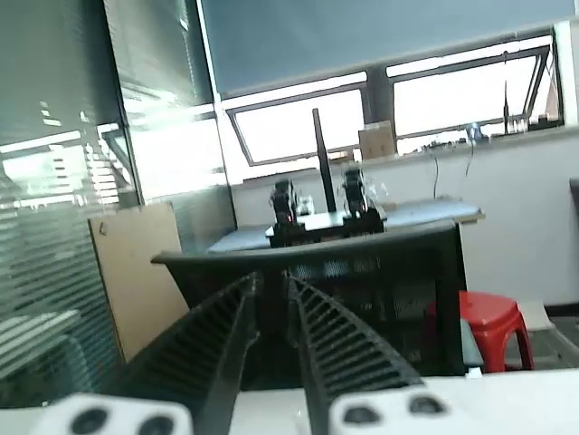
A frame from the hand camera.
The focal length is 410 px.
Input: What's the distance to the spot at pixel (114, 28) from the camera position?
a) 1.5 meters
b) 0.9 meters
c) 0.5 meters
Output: a
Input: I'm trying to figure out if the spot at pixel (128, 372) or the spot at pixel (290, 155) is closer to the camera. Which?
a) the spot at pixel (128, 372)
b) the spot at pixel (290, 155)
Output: a
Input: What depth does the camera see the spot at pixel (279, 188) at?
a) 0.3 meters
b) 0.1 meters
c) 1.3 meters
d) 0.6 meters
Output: c
